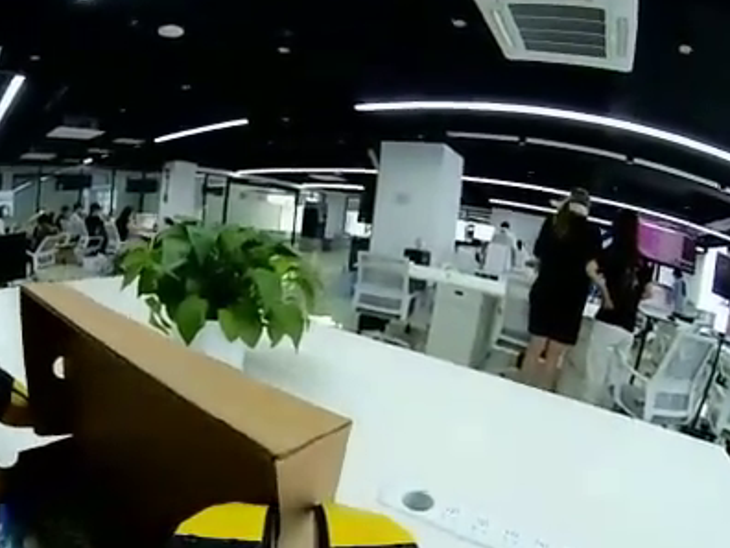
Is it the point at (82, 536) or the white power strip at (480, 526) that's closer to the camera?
The point at (82, 536).

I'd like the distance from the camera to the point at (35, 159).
Around 437cm.

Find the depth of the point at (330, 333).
Around 115cm.

